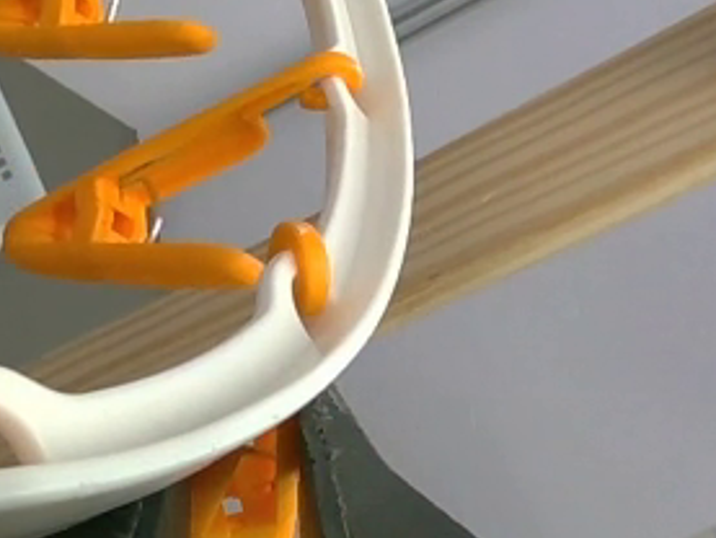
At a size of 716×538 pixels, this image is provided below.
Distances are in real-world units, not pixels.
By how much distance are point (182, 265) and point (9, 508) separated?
0.070 m

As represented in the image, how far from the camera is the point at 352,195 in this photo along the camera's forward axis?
0.517 ft

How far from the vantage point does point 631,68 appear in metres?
0.311

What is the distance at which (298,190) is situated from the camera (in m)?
1.163

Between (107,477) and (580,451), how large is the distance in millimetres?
910

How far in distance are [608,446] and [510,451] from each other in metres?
0.089

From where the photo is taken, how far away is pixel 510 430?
982 millimetres

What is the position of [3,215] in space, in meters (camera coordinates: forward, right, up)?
(0.753, -0.273, 0.041)

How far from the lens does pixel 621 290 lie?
0.987 metres

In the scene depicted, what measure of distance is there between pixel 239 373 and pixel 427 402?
0.909m

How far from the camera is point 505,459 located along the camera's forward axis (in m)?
0.975

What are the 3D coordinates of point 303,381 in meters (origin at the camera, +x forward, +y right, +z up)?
(0.121, -0.007, -0.013)

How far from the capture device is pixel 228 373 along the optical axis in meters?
0.117

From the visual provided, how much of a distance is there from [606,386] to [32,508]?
0.924m

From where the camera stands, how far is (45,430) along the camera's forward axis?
0.092 m

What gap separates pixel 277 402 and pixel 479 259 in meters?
0.200

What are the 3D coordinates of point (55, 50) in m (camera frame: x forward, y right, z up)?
(0.182, -0.056, 0.041)

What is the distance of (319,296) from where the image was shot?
135mm
